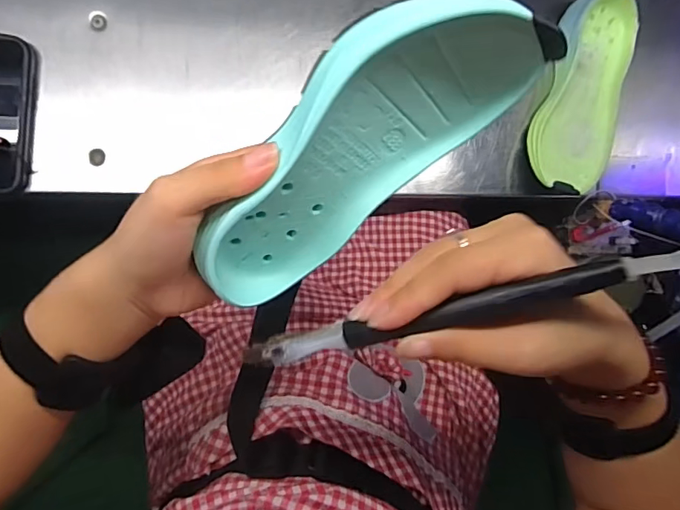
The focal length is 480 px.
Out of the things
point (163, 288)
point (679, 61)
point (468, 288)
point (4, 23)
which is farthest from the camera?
point (679, 61)

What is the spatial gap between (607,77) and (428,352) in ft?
1.577

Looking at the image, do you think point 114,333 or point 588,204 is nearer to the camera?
point 114,333

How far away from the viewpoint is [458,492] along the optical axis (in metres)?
0.415

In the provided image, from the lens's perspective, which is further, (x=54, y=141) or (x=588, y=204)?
(x=588, y=204)

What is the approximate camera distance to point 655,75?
54.3 cm

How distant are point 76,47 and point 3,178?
0.497 feet

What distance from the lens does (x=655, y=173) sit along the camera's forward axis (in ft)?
1.851

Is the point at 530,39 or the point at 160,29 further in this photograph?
the point at 160,29

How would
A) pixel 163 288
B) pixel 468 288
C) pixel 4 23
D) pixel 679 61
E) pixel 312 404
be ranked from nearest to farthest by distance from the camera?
pixel 468 288, pixel 163 288, pixel 312 404, pixel 4 23, pixel 679 61

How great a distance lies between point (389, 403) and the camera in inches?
16.51

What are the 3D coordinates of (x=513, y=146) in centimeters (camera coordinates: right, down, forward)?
(19.8, -12.4, 54.6)

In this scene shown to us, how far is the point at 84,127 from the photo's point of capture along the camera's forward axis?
496mm

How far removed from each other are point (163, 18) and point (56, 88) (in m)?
0.129

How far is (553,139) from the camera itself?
521 mm

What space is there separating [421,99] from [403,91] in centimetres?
1.1

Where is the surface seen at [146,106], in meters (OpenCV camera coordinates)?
(-0.203, -0.155, 0.504)

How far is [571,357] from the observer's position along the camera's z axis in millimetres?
209

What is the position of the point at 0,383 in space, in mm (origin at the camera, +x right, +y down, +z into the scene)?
(-172, 66, 245)

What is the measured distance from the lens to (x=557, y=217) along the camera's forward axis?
0.635 meters

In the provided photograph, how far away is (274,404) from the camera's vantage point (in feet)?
1.254

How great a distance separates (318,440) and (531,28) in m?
0.298

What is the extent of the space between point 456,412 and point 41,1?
1.925 ft
